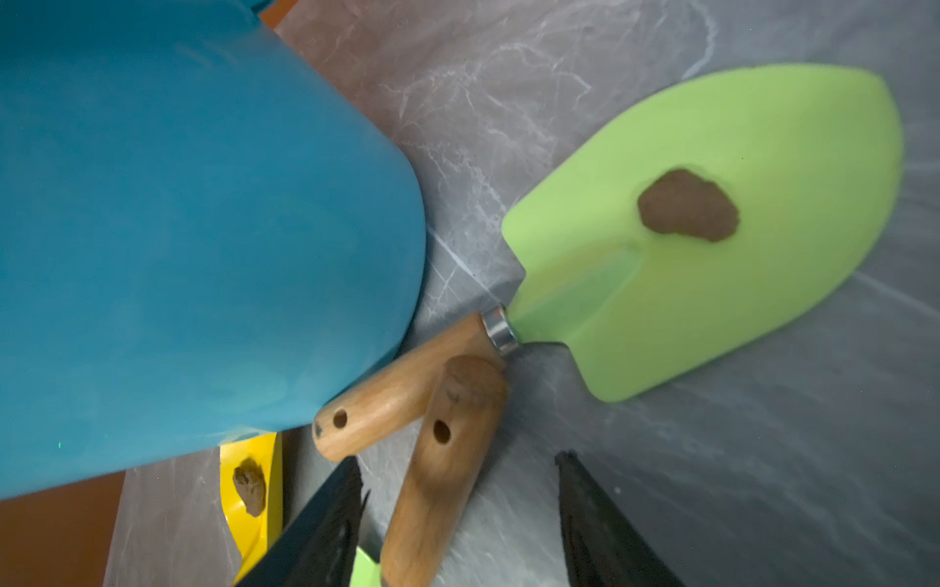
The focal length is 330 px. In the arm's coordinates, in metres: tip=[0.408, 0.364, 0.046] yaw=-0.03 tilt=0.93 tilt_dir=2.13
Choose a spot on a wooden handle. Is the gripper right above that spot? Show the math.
Wooden handle: pixel (432, 458)
Going straight down, the gripper lands at: (470, 471)
Gap right in the image ≈ -0.009 m
Gap up in the image ≈ 0.003 m
Image right, in the arm's axes = (cos(yaw), sin(yaw)) = (cos(-0.03), sin(-0.03)) = (1.000, -0.030)
Image up, in the arm's axes = (-sin(yaw), cos(yaw)) = (0.030, 1.000)
Move = gap right × image right + gap up × image up = -0.009 × (1.000, -0.030) + 0.003 × (0.030, 1.000) = (-0.009, 0.003) m
Target = tip + move = (0.408, 0.364) + (-0.009, 0.003) = (0.399, 0.367) m
Length of the move = √((-0.009)² + 0.003²) = 0.009 m
Lined up (within 0.02 m)? 0.009 < 0.02, so yes
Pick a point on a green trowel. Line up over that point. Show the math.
Green trowel: pixel (367, 569)
Going straight down, the gripper lands at: (470, 471)
Gap right in the image ≈ -0.069 m
Gap up in the image ≈ -0.049 m
Image right, in the arm's axes = (cos(yaw), sin(yaw)) = (cos(-0.03), sin(-0.03)) = (1.000, -0.030)
Image up, in the arm's axes = (-sin(yaw), cos(yaw)) = (0.030, 1.000)
Move = gap right × image right + gap up × image up = -0.069 × (1.000, -0.030) + (-0.049) × (0.030, 1.000) = (-0.070, -0.047) m
Target = tip + move = (0.408, 0.364) + (-0.070, -0.047) = (0.338, 0.317) m
Length of the move = √((-0.070)² + (-0.047)²) = 0.084 m
Lined up before moving (within 0.02 m)? 0.084 ≥ 0.02, so no
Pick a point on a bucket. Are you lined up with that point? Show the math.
Bucket: pixel (177, 229)
Going straight down, the gripper lands at: (470, 471)
Gap right in the image ≈ -0.033 m
Gap up in the image ≈ 0.055 m
Image right, in the arm's axes = (cos(yaw), sin(yaw)) = (cos(-0.03), sin(-0.03)) = (1.000, -0.030)
Image up, in the arm's axes = (-sin(yaw), cos(yaw)) = (0.030, 1.000)
Move = gap right × image right + gap up × image up = -0.033 × (1.000, -0.030) + 0.055 × (0.030, 1.000) = (-0.031, 0.056) m
Target = tip + move = (0.408, 0.364) + (-0.031, 0.056) = (0.377, 0.420) m
Length of the move = √((-0.031)² + 0.056²) = 0.064 m
Lined up (within 0.02 m)? 0.064 ≥ 0.02, so no
